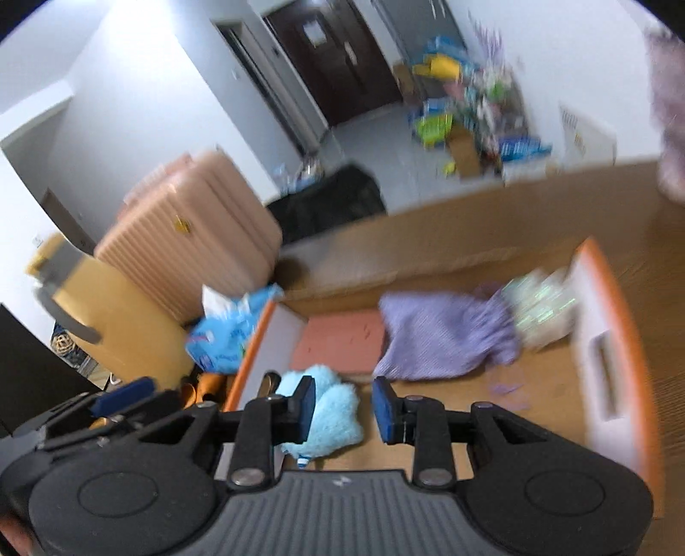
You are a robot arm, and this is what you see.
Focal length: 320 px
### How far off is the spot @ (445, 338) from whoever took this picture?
About 9.9 in from the camera.

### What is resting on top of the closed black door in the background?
Nothing; the door is dark brown.

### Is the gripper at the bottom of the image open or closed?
It is open.

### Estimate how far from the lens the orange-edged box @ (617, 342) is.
6.2 in.

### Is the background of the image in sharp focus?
No, the background appears soft and somewhat blurred.

